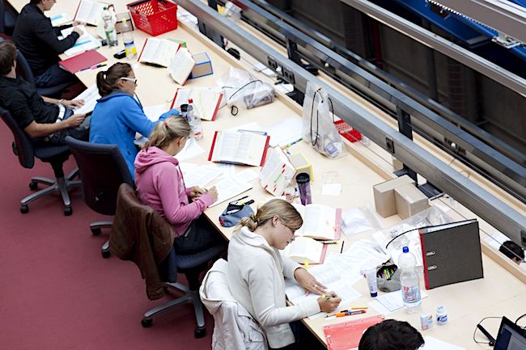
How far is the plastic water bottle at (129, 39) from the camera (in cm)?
616.8
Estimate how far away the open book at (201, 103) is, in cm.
519.1
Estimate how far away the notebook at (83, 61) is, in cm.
605.1
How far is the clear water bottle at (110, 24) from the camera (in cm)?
619.9
